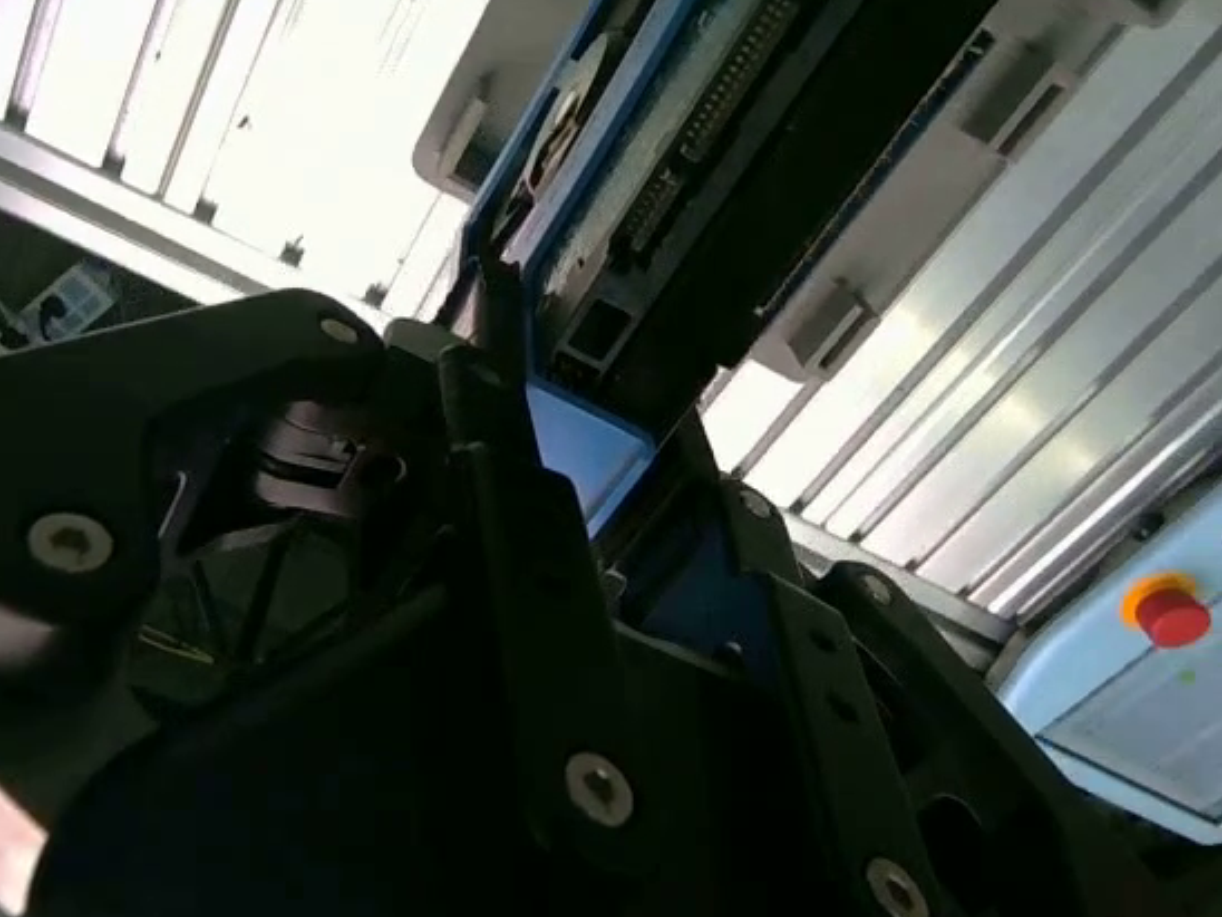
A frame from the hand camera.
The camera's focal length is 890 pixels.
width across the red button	2.7 cm
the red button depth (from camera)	42.6 cm
